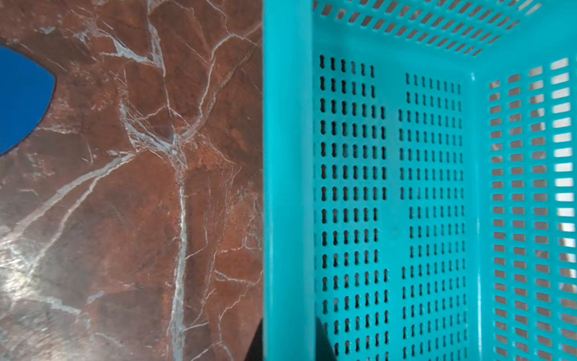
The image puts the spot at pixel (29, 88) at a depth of 0.133 metres.
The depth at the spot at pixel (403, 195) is 0.179 metres.
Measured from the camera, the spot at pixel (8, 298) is 0.126 metres away.
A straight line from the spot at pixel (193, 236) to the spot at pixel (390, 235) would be 0.131 metres long.
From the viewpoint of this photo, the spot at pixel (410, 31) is 0.169 metres away.
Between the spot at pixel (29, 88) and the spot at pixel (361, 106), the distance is 0.188 metres.
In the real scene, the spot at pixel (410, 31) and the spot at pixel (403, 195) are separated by 0.104 metres, point to point.
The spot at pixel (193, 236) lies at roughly 0.155 metres from the camera.
